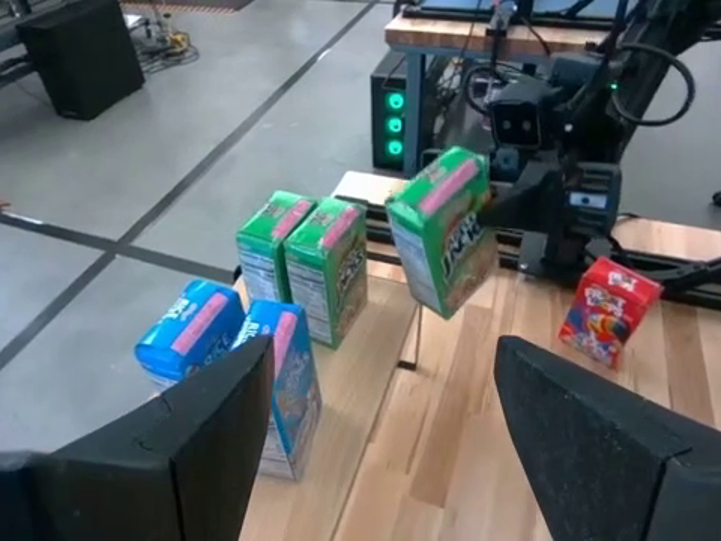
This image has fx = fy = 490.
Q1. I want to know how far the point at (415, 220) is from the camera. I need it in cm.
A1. It's roughly 34.6 cm from the lens.

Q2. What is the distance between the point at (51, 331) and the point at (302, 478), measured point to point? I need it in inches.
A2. Roughly 71.2 in.

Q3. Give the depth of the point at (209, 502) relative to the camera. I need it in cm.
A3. That's 6.9 cm.

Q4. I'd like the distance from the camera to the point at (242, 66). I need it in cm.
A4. The depth is 363.3 cm.

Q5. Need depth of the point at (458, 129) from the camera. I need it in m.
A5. I'd say 2.520 m.

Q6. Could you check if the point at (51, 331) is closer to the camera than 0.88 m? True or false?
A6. False

